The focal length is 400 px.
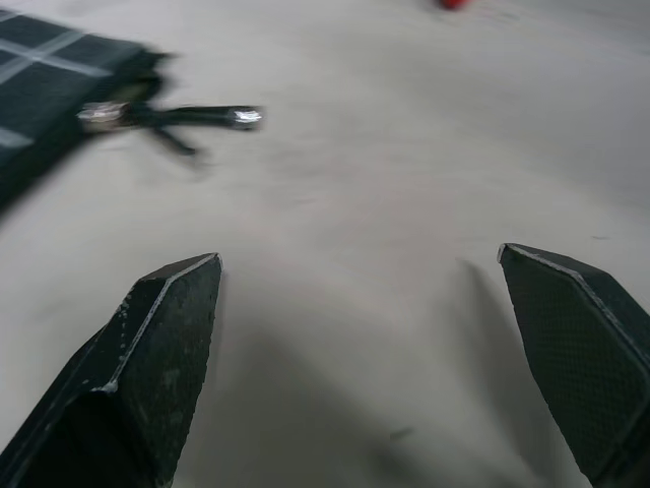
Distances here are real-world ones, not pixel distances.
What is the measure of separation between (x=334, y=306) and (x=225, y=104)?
0.090 metres

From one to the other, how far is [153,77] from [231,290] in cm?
10.5

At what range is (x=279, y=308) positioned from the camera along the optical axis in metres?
0.104

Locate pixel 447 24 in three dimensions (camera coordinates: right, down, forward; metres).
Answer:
(0.055, -0.102, 0.183)

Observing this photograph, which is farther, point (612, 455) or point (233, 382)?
point (233, 382)

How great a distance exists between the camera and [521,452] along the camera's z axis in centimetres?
8.6

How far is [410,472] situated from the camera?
0.084m

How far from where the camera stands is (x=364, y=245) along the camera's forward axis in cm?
11.6

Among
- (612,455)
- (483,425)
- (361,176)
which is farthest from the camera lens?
(361,176)

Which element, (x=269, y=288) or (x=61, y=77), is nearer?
(x=269, y=288)

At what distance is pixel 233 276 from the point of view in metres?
0.108

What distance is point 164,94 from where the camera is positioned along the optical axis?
0.153 metres

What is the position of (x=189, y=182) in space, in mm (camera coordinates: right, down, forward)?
(-43, -21, 127)

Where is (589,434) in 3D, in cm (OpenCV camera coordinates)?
(4.4, 3.1, 6.7)

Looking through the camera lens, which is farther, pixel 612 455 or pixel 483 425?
pixel 483 425

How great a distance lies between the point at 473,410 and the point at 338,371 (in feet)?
0.104

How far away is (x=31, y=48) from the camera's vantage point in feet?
0.525

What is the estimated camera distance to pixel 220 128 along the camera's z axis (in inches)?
5.58

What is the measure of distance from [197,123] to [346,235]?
0.234 feet

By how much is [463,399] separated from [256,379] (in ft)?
0.156

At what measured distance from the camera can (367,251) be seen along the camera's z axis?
0.115 meters

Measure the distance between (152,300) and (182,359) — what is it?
0.047ft

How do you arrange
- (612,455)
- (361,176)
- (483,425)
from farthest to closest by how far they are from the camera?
(361,176) > (483,425) > (612,455)
